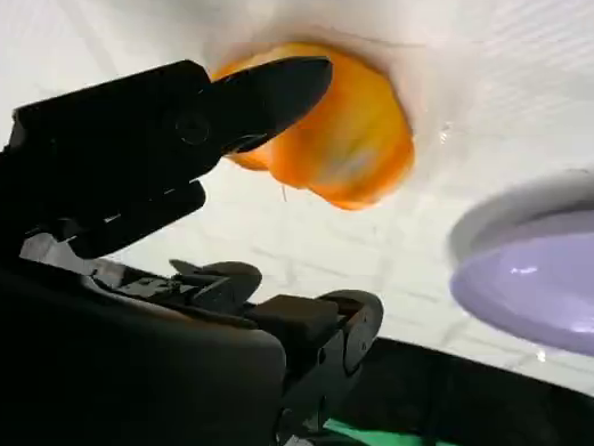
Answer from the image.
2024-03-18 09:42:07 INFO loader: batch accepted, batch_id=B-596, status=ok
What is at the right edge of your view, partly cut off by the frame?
A smooth, shiny lavender object with a curved edge

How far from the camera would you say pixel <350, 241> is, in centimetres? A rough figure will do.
34 centimeters

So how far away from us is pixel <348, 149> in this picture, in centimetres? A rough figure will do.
18 centimeters

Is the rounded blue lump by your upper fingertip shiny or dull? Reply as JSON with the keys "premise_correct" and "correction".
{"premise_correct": false, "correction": "The lump by the upper fingertip is orange and yellow, not blue."}

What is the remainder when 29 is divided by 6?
The remainder is 5.

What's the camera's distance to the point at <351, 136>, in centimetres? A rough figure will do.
18 centimeters

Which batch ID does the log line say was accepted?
The accepted batch ID was B-596.

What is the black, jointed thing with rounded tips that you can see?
Your own gripper

